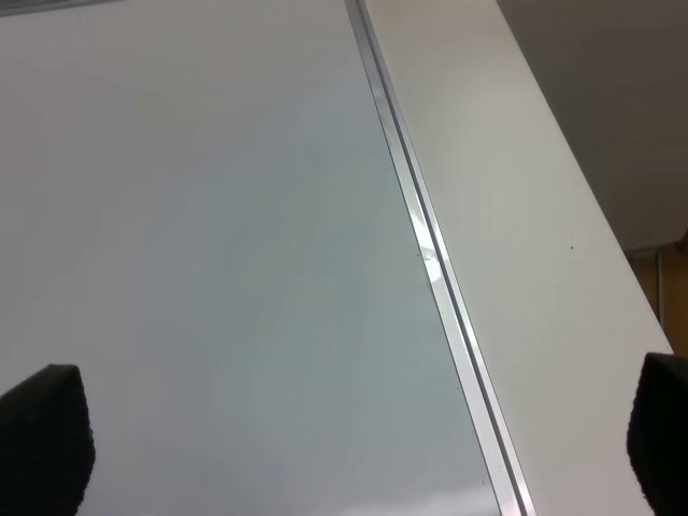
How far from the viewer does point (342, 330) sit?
405 mm

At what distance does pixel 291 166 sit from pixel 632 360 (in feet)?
0.879

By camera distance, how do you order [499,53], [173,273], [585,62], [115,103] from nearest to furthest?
[173,273] → [115,103] → [499,53] → [585,62]

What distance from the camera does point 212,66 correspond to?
56.6 cm

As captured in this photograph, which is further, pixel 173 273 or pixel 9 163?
pixel 9 163

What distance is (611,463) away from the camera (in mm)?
355

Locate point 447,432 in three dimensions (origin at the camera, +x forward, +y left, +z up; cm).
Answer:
(36.5, -5.6, -9.6)

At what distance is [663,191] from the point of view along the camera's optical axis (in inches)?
44.27

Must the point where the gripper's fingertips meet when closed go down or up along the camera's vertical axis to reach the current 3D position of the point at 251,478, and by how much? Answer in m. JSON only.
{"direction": "down", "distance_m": 0.086}

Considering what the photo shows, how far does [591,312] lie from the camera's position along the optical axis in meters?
0.414

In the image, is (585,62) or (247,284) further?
(585,62)

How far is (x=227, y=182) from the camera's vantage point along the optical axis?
0.482 metres

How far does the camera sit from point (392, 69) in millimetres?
566

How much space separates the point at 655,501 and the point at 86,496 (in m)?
0.307

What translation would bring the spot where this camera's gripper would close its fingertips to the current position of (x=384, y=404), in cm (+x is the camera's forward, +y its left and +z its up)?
(25.4, -1.9, -5.3)

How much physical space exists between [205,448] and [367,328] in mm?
118

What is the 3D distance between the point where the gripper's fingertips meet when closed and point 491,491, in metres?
0.254

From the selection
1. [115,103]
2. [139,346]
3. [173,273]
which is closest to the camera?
[139,346]

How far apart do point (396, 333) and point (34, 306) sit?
22.7cm

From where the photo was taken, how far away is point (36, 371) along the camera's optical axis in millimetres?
386

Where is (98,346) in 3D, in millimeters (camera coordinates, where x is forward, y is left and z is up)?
(397, 149, -53)

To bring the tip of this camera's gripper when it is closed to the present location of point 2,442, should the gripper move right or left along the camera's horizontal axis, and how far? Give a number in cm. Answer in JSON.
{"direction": "left", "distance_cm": 5.1}

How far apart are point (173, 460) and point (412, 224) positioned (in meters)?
0.219

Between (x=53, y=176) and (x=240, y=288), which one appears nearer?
(x=240, y=288)

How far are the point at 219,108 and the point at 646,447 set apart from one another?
0.472 meters

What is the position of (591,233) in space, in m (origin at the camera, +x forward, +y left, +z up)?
(0.454, -0.169, 0.017)

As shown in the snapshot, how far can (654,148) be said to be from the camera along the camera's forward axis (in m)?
1.020
